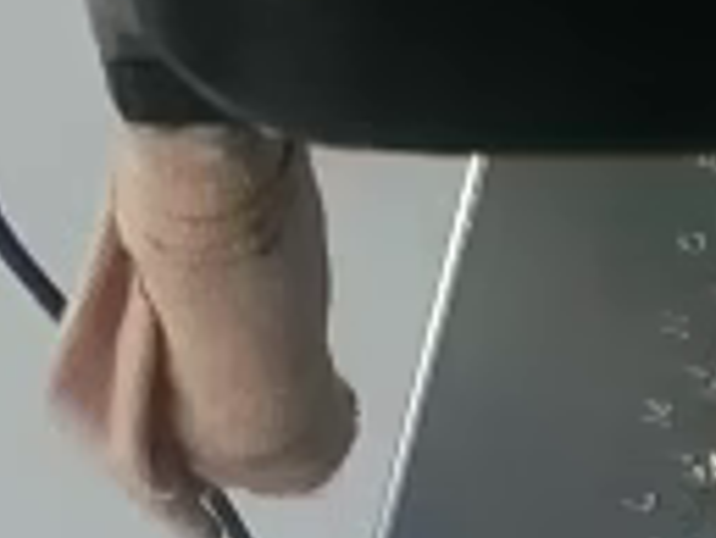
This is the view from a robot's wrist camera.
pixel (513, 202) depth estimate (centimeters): 37.4
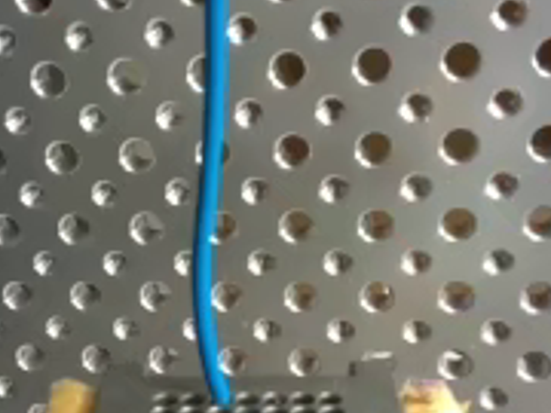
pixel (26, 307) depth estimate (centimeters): 25.6
